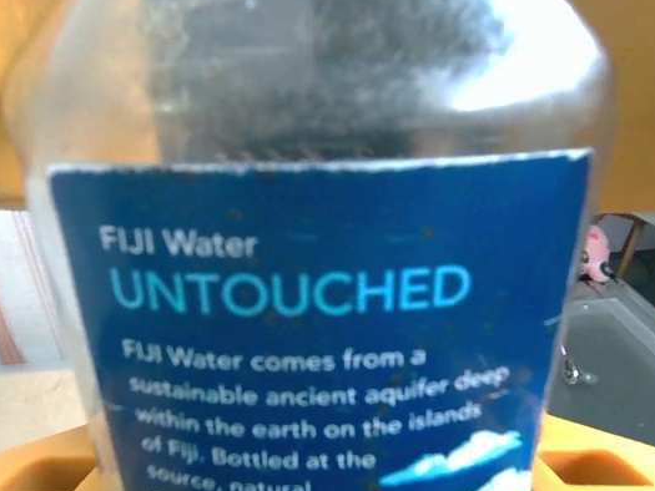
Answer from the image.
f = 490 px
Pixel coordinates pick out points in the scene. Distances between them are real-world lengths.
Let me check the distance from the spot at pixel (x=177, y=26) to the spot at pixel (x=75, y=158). approximately 0.016 metres
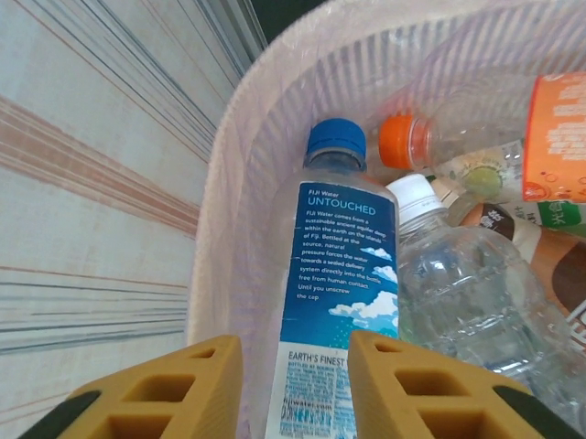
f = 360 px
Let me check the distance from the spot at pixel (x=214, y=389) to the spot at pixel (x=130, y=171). approximately 0.264 metres
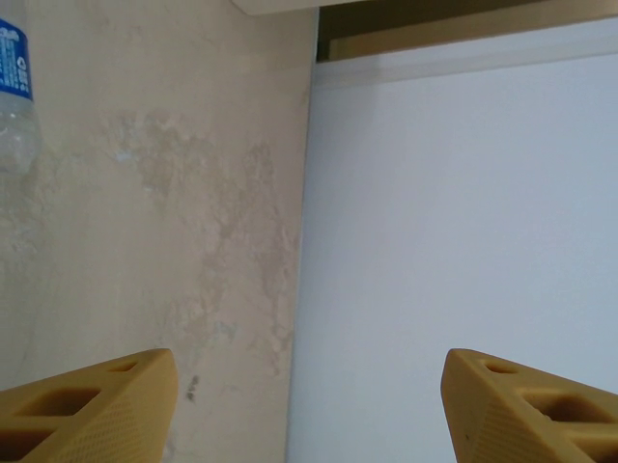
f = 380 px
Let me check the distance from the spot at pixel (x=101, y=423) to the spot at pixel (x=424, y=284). approximately 0.698 metres
